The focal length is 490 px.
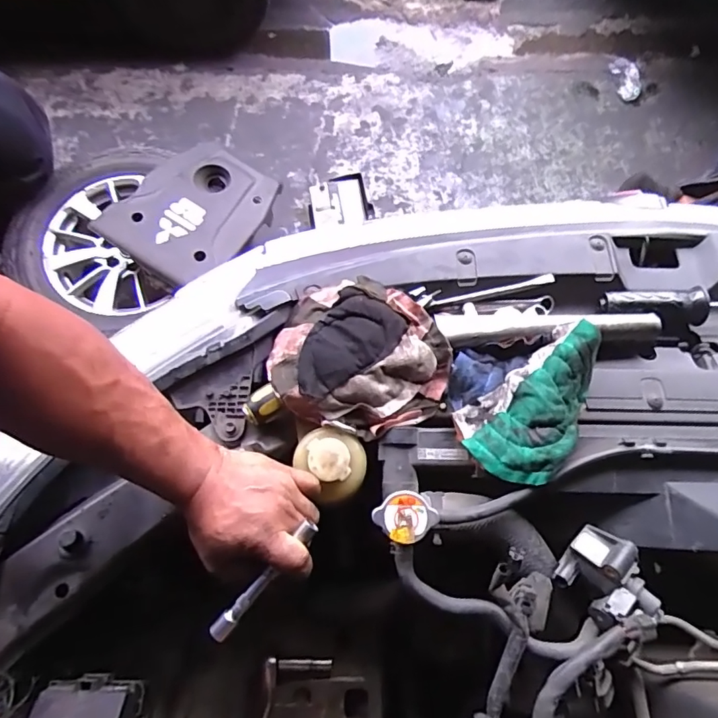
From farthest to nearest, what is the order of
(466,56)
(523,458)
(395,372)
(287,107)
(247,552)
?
(466,56) > (287,107) > (395,372) > (523,458) > (247,552)

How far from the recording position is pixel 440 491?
49.2 centimetres

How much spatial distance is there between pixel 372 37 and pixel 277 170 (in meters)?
0.822

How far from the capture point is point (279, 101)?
1.992 meters

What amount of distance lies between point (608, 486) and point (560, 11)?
2.536 metres

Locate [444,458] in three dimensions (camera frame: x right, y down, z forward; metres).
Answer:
(0.084, 0.097, 0.486)

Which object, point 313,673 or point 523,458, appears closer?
point 523,458

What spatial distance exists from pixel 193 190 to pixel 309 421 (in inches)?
47.83

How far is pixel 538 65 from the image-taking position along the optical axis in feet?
7.128

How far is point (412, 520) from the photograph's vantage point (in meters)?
0.431

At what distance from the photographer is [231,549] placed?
0.407 meters

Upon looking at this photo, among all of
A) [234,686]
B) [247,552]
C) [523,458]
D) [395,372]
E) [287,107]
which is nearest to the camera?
[247,552]

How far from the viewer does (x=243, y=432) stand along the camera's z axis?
1.638ft

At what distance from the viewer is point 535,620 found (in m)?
0.437

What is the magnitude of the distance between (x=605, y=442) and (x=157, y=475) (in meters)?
0.407

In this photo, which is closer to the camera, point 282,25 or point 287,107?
point 287,107

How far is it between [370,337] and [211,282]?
0.716 ft

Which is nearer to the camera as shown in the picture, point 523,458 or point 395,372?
point 523,458

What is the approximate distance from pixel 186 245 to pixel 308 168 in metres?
0.729

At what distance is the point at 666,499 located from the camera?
46.6cm

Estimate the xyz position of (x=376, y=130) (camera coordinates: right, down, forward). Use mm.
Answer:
(72, -919, 1991)

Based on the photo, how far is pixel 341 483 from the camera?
469 millimetres

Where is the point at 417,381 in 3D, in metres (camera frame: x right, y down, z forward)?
(0.061, 0.023, 0.515)
